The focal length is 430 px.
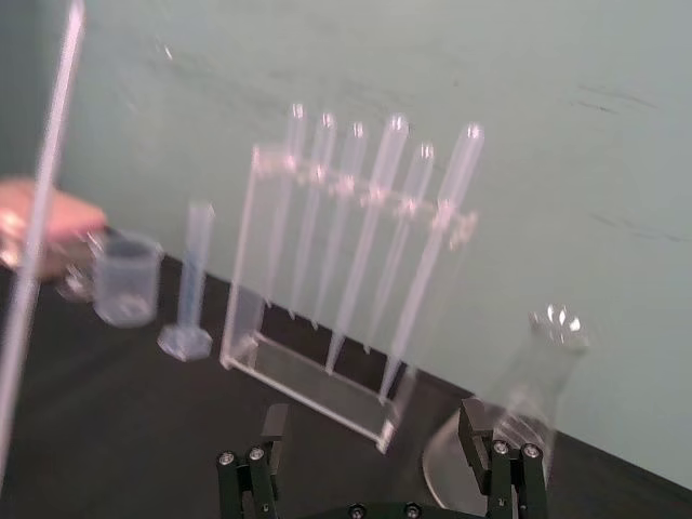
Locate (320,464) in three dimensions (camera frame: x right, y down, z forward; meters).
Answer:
(-0.021, 0.141, 0.302)

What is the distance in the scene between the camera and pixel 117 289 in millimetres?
358

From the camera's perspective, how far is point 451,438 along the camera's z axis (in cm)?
30.4

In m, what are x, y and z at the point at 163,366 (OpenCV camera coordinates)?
(-0.153, 0.082, 0.349)

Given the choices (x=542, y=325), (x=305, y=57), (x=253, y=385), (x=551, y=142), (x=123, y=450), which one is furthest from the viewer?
(x=305, y=57)

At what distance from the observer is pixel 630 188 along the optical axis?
0.526 meters

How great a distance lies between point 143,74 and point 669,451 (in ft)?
3.408

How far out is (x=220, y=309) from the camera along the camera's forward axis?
17.18 inches

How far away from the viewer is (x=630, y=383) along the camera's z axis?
1.959 ft

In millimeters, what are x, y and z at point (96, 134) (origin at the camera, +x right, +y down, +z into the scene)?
(-509, -265, 848)

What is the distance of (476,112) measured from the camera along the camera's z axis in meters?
0.567

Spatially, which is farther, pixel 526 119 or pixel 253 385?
pixel 526 119

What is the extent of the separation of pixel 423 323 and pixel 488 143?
36.7 cm

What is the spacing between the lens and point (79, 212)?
438 millimetres

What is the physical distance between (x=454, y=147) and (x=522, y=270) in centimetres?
20.0

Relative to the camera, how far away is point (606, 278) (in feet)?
1.864

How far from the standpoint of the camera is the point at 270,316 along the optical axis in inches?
17.49

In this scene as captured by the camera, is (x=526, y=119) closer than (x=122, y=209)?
Yes

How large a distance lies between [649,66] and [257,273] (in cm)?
49.7

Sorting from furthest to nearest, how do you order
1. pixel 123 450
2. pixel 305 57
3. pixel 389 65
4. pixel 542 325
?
pixel 305 57, pixel 389 65, pixel 123 450, pixel 542 325

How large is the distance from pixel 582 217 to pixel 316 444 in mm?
454

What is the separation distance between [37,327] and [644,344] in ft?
2.299
